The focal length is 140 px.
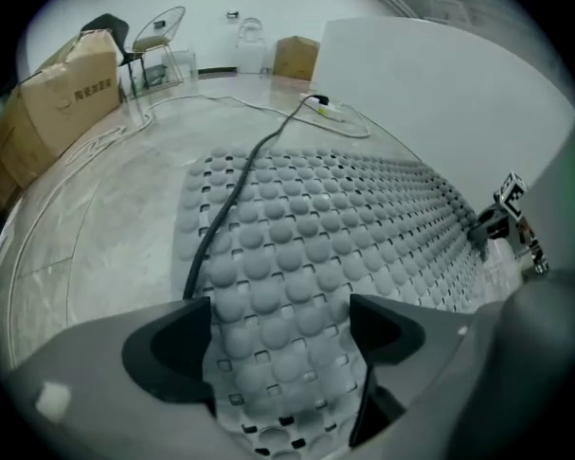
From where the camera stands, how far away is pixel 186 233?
0.12m

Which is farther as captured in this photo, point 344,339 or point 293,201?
point 293,201

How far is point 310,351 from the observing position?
89 millimetres

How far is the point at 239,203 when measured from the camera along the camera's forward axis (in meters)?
0.15

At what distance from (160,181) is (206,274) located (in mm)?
152

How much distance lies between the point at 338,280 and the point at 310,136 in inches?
11.29

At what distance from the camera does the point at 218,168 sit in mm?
170

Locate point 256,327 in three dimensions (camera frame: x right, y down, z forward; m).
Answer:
(-0.023, 0.072, 0.092)

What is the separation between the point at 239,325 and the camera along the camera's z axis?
0.09m

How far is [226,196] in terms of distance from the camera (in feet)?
0.49

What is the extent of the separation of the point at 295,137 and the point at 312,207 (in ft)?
0.61

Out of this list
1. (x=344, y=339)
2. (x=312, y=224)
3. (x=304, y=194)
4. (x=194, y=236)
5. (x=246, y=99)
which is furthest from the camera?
(x=246, y=99)

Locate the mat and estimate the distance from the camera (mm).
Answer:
(309, 235), 142 mm

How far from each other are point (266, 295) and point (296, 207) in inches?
3.78

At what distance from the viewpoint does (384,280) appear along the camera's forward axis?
0.13 meters

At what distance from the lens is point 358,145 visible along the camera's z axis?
0.30 meters

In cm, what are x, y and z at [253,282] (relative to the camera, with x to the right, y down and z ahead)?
(-2.7, 4.2, 10.9)

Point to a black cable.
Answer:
(233,198)

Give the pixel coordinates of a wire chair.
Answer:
(163, 31)

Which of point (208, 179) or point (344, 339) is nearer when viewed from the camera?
point (344, 339)
